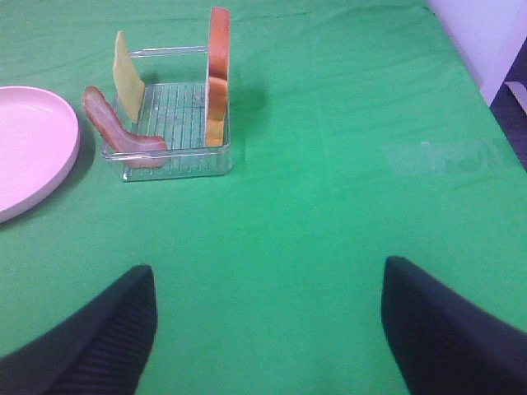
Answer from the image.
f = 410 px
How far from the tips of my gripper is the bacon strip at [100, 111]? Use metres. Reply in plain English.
roughly 0.363 m
